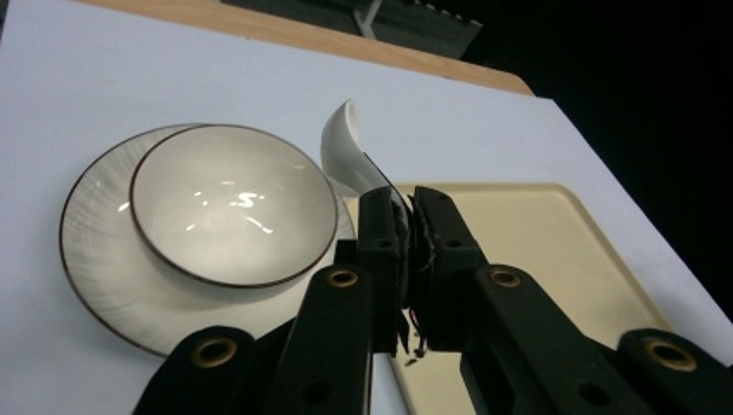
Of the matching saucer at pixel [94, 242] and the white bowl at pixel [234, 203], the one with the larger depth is the white bowl.
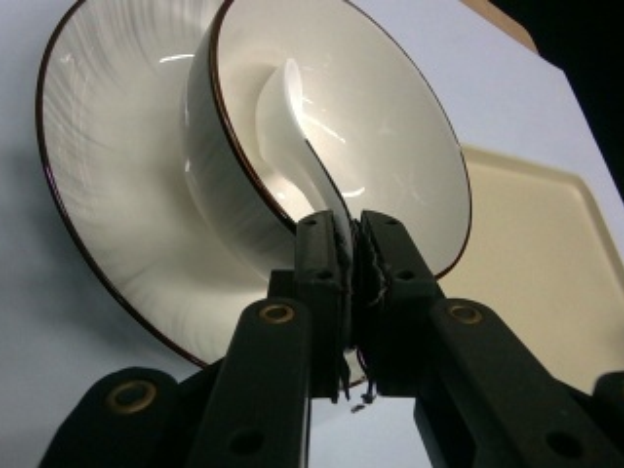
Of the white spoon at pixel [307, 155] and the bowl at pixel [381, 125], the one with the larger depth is the bowl.
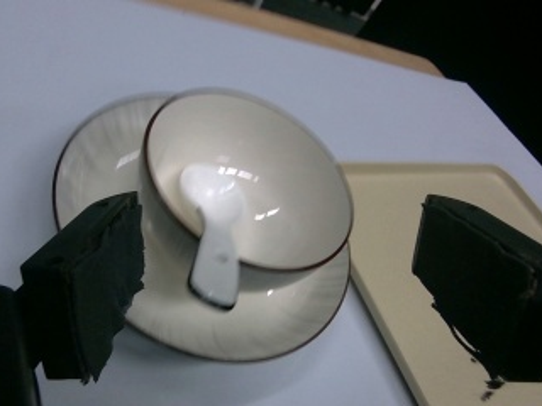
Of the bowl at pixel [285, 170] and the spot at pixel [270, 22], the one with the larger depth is the spot at pixel [270, 22].
